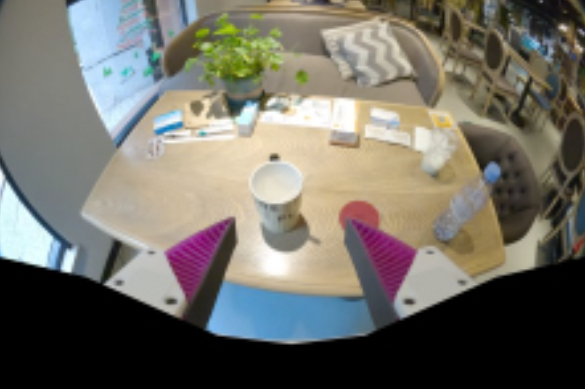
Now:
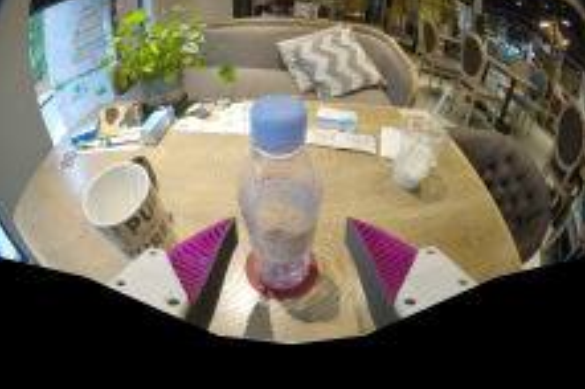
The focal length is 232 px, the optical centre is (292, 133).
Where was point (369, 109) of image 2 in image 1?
[406, 109]
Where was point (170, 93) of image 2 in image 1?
[254, 91]
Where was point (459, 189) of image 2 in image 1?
[464, 177]
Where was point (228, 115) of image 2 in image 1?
[304, 110]
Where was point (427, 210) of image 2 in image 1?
[441, 189]
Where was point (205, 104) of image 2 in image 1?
[280, 99]
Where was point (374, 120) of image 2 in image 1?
[410, 119]
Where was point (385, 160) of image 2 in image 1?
[416, 152]
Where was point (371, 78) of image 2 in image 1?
[404, 70]
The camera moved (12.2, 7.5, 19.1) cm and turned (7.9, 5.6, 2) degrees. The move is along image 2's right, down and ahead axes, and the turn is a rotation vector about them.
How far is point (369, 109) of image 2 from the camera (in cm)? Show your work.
In image 1: (406, 109)
Lens distortion: too large to triangulate
Depth by eye: about 61.3 cm
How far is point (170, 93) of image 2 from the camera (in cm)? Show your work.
In image 1: (254, 91)
Lens distortion: too large to triangulate
Depth by eye: about 54.4 cm
